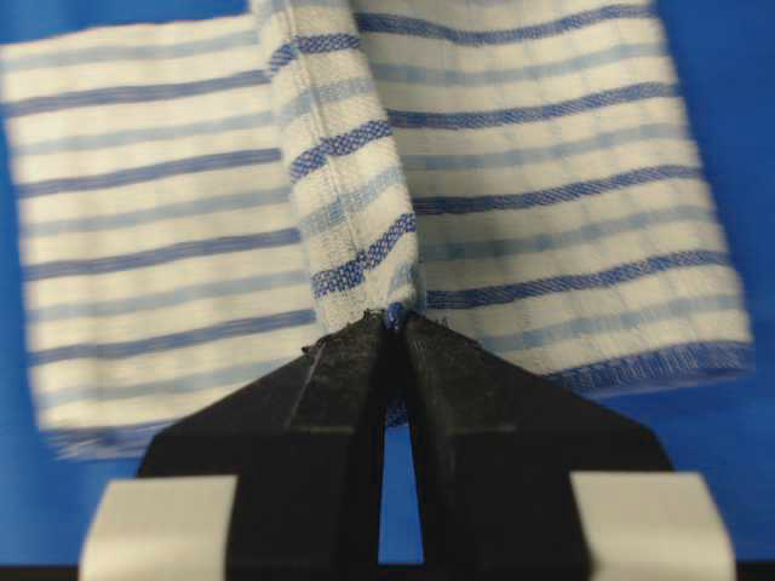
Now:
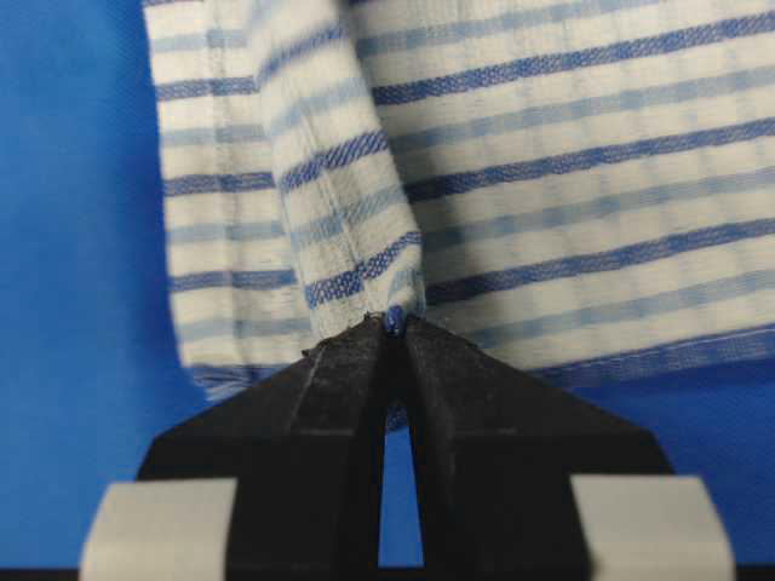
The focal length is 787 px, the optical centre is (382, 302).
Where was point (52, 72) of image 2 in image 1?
out of view
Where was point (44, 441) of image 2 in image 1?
out of view
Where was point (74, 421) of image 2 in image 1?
out of view
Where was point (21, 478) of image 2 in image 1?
out of view
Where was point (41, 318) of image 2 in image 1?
out of view
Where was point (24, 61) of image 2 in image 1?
out of view
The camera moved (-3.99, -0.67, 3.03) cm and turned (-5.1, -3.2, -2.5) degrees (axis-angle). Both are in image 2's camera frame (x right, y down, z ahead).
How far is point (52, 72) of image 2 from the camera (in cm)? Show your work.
Same point in image 1: out of view, so can't triangulate
Depth by eye ≈ 23.3 cm
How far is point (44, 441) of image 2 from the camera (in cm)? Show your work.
Same point in image 1: out of view, so can't triangulate
Depth by eye ≈ 22.1 cm
